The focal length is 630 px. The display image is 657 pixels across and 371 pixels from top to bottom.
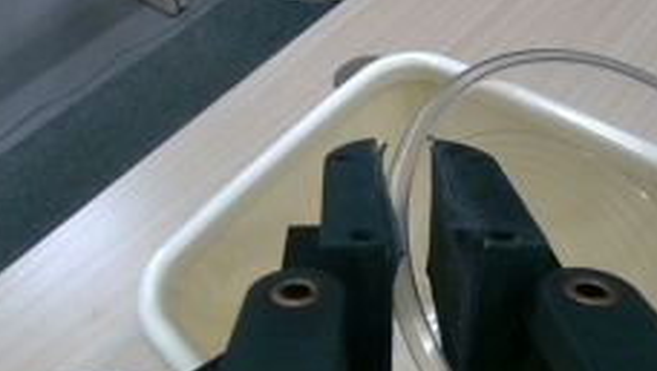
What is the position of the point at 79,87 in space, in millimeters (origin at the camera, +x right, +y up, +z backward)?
(-659, 261, -1676)

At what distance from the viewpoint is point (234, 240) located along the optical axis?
23.9 cm

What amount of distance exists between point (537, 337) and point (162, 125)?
1509mm

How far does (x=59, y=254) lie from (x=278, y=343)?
41.1cm

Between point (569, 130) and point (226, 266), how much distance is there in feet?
0.447

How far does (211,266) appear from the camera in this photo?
23.5cm

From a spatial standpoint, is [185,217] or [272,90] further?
[272,90]

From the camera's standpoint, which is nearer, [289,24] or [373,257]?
[373,257]

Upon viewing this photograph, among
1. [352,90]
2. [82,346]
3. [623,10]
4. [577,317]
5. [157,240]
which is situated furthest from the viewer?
[623,10]

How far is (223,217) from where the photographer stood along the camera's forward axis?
0.228 meters

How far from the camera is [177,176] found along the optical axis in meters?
0.458

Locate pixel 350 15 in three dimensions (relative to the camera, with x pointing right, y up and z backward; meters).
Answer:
(0.019, 0.146, -0.530)

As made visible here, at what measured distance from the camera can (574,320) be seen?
6.6cm

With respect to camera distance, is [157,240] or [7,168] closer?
[157,240]

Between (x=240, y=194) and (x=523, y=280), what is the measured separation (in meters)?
0.162

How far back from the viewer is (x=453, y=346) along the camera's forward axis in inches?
3.40

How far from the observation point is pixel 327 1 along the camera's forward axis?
66.27 inches

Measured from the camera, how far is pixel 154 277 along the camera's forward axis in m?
0.211

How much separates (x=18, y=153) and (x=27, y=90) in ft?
0.799

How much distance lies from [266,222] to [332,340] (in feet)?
0.603

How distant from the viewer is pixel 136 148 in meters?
1.483

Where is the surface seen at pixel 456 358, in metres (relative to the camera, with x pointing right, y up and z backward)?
(0.018, -0.023, -0.086)

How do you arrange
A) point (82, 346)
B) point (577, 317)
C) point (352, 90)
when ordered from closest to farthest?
point (577, 317) < point (352, 90) < point (82, 346)
